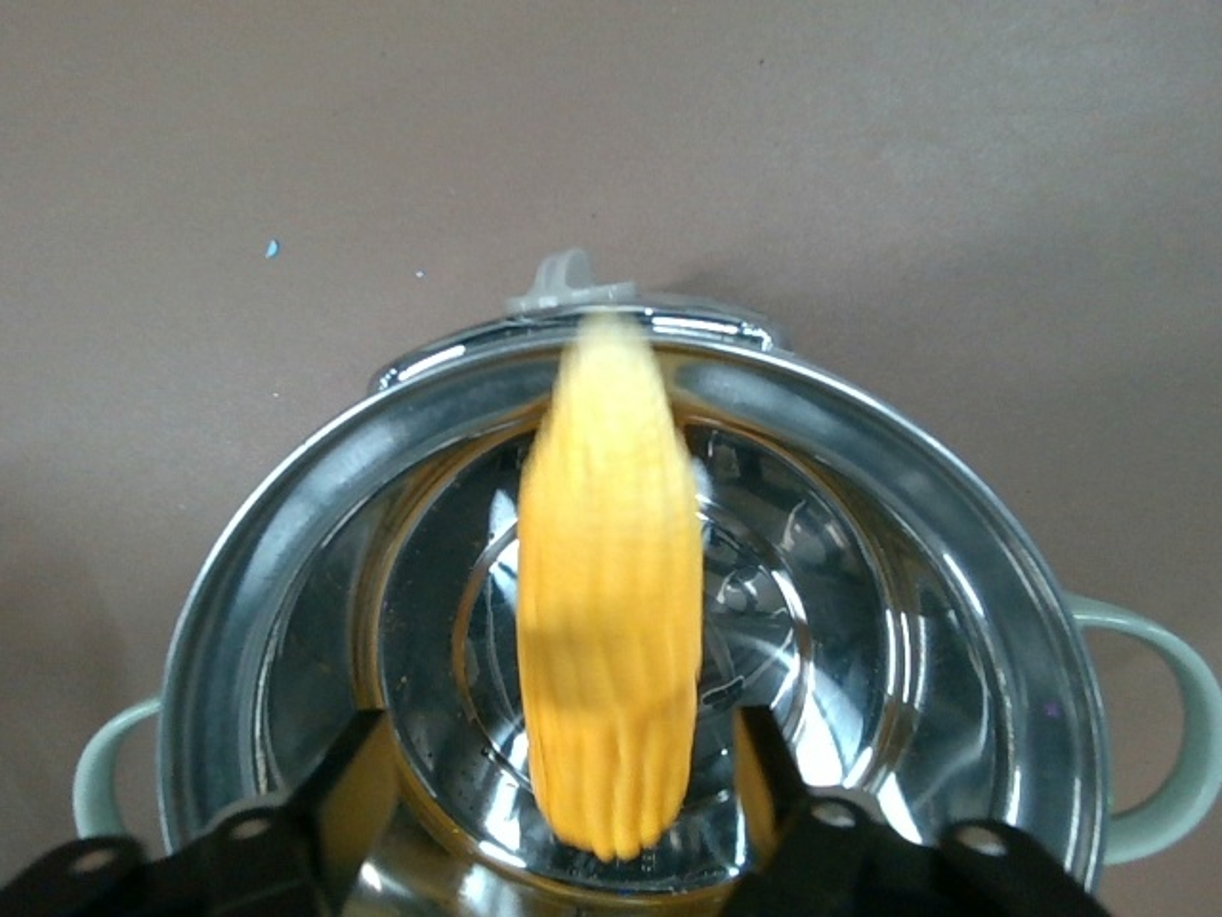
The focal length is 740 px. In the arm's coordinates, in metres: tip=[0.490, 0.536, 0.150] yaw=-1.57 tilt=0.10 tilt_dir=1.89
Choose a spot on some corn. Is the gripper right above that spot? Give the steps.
Corn: pixel (606, 610)
Where the gripper would land: (579, 689)
Offset right in the picture ≈ 0.007 m
Offset up in the picture ≈ 0.022 m
Picture right, in the arm's axes = (cos(yaw), sin(yaw)) = (cos(-1.57), sin(-1.57)) = (0.001, -1.000)
Picture up, in the arm's axes = (-sin(yaw), cos(yaw)) = (1.000, 0.001)
Move = offset right × picture right + offset up × picture up = 0.007 × (0.001, -1.000) + 0.022 × (1.000, 0.001) = (0.022, -0.007) m
Goal = tip + move = (0.490, 0.536) + (0.022, -0.007) = (0.512, 0.529) m
Distance to move = √(0.022² + (-0.007)²) = 0.023 m
Lined up (within 0.02 m)? 0.023 ≥ 0.02, so no
